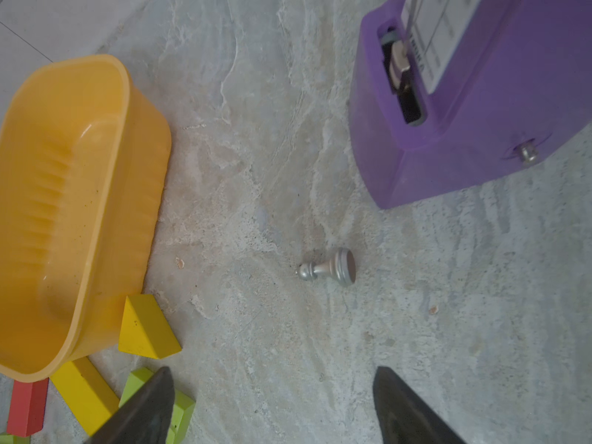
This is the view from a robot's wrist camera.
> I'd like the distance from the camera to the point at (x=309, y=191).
~8.0 inches
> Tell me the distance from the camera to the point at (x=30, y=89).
~9.2 inches
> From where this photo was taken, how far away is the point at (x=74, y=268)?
~9.7 inches
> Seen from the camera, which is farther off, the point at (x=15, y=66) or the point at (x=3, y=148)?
The point at (x=15, y=66)
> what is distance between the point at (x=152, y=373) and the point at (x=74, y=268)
~5.8 inches
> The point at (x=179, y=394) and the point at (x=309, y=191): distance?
~7.4 inches
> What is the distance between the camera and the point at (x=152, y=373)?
~7.9 inches
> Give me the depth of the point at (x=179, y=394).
~7.6 inches
